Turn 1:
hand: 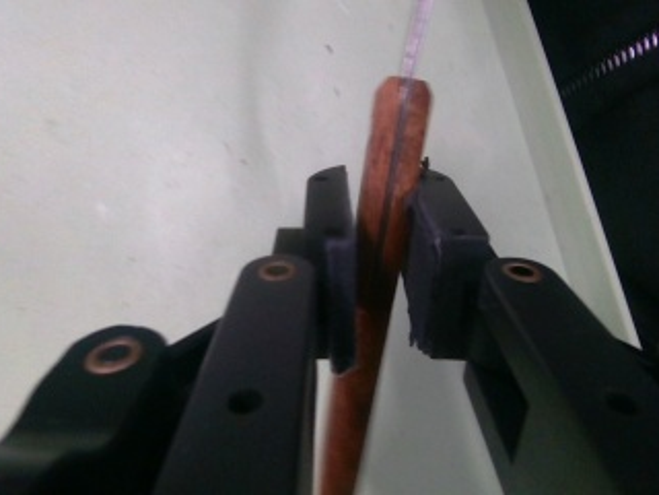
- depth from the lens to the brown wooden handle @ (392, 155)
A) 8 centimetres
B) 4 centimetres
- A) 8 centimetres
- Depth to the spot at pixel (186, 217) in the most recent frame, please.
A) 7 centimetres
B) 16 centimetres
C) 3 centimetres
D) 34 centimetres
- B) 16 centimetres
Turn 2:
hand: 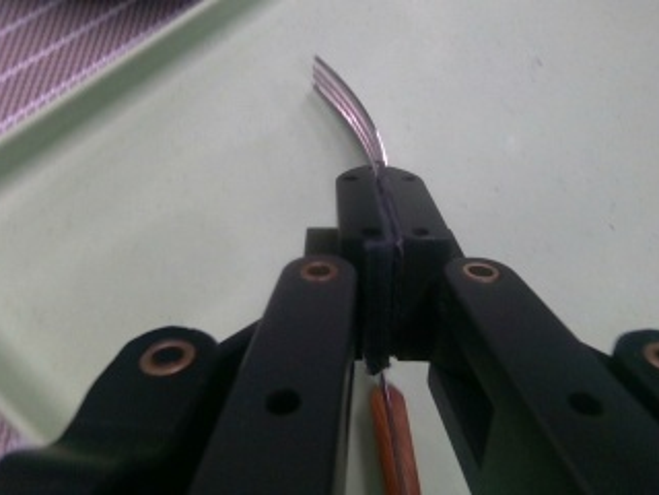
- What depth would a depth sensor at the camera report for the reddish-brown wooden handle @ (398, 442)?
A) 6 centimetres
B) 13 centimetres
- B) 13 centimetres
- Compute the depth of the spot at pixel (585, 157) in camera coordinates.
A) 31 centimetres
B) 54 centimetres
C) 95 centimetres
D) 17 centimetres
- D) 17 centimetres
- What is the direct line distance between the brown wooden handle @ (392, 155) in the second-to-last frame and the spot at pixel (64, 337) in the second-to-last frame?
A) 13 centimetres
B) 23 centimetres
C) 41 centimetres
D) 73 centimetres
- A) 13 centimetres
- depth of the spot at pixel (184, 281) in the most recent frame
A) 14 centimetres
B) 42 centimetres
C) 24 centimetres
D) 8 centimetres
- A) 14 centimetres
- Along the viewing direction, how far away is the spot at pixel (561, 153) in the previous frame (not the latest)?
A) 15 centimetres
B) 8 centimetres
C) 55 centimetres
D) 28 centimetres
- A) 15 centimetres
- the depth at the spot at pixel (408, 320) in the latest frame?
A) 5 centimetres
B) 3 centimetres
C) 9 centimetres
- C) 9 centimetres
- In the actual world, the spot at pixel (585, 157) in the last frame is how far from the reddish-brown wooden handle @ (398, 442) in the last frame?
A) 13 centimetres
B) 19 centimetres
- A) 13 centimetres
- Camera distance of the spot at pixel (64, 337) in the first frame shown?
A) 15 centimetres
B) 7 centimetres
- A) 15 centimetres
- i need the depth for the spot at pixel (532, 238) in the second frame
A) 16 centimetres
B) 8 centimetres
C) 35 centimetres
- A) 16 centimetres
